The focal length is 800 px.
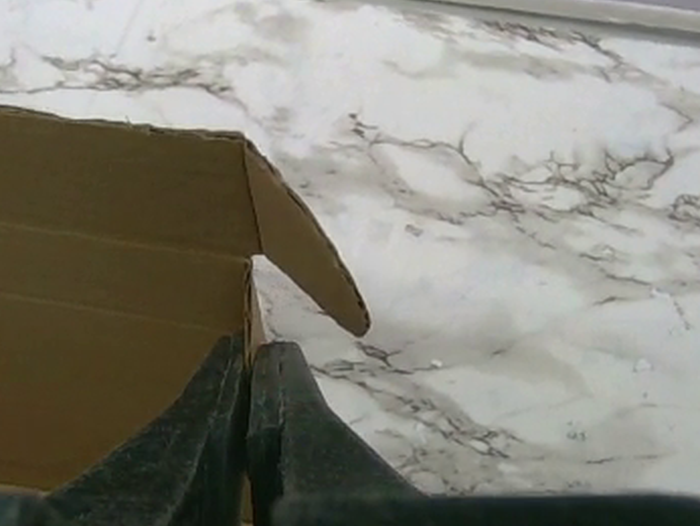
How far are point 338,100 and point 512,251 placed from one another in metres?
0.114

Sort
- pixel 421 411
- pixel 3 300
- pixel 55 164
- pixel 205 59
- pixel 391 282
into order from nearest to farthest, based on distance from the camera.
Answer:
pixel 55 164
pixel 3 300
pixel 421 411
pixel 391 282
pixel 205 59

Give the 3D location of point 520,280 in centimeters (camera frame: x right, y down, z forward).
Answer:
(7.1, 0.7, 33.8)

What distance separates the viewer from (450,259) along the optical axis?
0.342m

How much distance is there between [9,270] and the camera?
0.174 m

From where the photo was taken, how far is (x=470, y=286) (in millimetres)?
336

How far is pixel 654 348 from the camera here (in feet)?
1.061

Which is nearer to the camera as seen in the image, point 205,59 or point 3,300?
point 3,300

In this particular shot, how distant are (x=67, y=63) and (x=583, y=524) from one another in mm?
412

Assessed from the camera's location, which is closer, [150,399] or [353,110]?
[150,399]

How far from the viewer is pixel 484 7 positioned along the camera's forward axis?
42.3 cm

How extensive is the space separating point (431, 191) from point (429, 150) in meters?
0.023

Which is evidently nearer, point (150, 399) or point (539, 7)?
point (150, 399)

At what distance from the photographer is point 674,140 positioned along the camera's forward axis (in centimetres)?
37.9

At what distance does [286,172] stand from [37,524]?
1.103 feet

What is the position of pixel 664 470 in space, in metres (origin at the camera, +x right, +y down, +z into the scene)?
(0.114, 0.075, 0.298)

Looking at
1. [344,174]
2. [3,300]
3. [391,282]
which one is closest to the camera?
[3,300]

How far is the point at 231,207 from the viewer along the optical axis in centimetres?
15.0

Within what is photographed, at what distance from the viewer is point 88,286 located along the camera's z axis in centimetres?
17.5

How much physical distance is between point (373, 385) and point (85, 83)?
8.37 inches

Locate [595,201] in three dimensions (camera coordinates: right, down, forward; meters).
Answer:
(0.108, -0.027, 0.360)

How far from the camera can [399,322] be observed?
327 mm

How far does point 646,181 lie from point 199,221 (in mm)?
268
